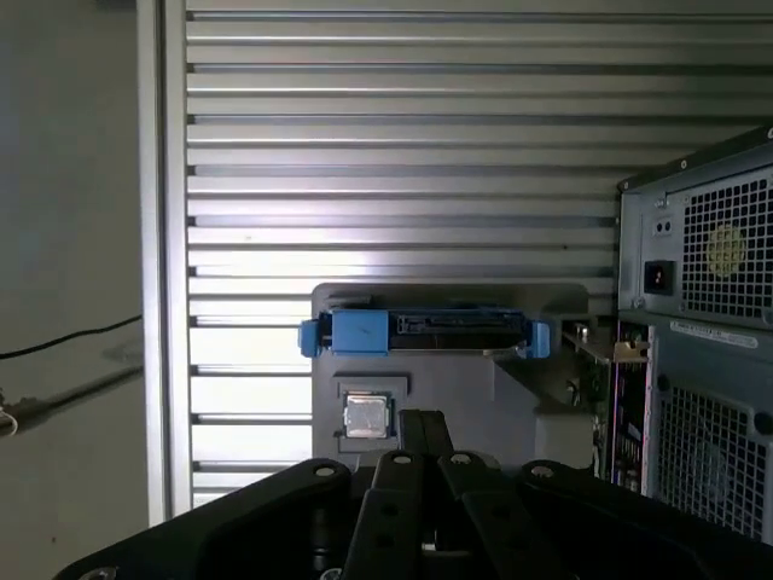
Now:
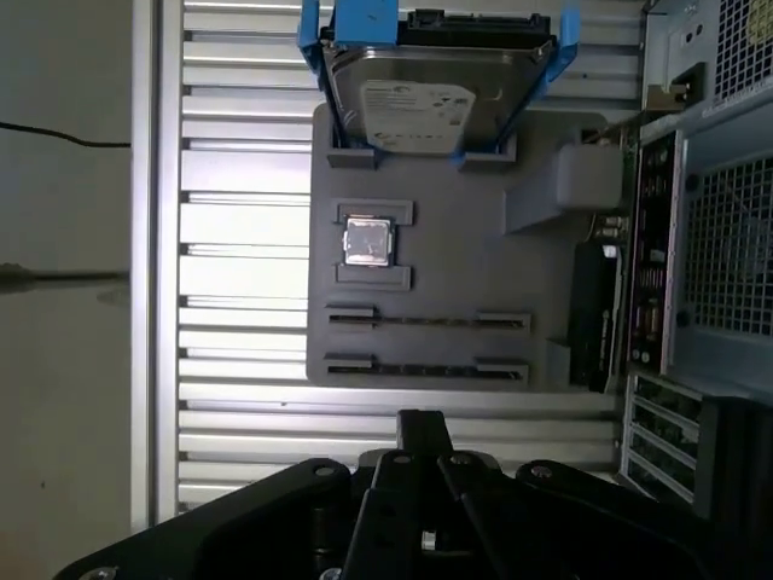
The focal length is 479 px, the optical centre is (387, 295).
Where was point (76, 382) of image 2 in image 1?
[84, 438]
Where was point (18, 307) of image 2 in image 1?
[25, 367]
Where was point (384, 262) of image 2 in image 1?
[382, 435]
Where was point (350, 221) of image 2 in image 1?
[350, 398]
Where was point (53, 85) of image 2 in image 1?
[53, 148]
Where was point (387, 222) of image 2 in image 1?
[383, 399]
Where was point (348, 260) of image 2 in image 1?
[349, 434]
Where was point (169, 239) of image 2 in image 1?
[181, 411]
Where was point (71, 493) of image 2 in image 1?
[83, 546]
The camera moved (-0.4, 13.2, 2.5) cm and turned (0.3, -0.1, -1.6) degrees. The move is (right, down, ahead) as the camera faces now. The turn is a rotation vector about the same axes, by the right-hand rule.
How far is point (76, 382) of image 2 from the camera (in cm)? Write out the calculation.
Match in image 1: (84, 438)
Lens distortion: small
Corrected for the turn = (84, 438) rotated by (-0.3, 0.1, 1.6) degrees = (81, 432)
Shift in y = 432 - 382 = 50 px
Pixels from centre = 432 - 295 = 137 px
Depth = (focal length * move down - pixels from centre * move ahead) / shift = (479 * 13.2 - 137 * 2.5) / 50 = (6322.8 - 342.5) / 50 = 5980.3 / 50 = 119.6 cm
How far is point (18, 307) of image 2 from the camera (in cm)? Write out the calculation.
Match in image 1: (25, 367)
Lens distortion: small
Corrected for the turn = (25, 367) rotated by (-0.3, 0.1, 1.6) degrees = (24, 359)
Shift in y = 359 - 307 = 52 px
Pixels from centre = 359 - 295 = 64 px
Depth = (focal length * move down - pixels from centre * move ahead) / shift = (479 * 13.2 - 64 * 2.5) / 52 = (6322.8 - 160) / 52 = 6162.8 / 52 = 118.5 cm
